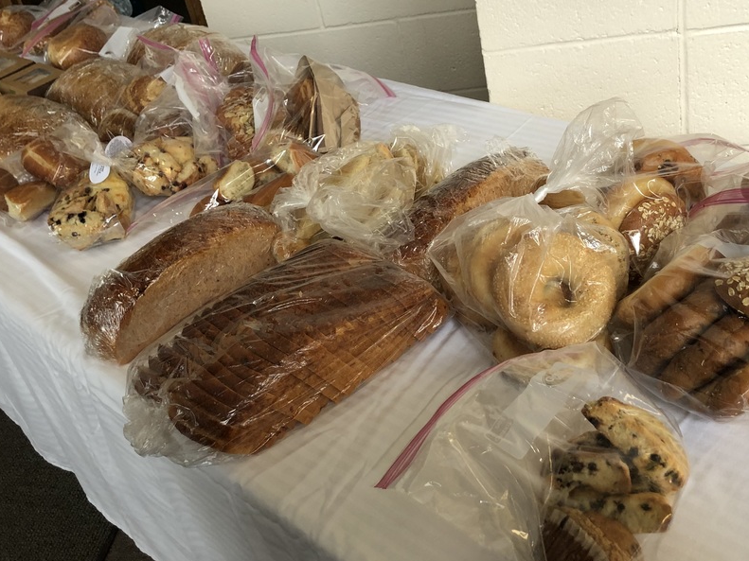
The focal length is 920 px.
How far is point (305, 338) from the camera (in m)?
0.974
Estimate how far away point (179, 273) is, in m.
1.132
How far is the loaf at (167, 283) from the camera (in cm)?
118.2
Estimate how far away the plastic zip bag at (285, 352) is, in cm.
102.4
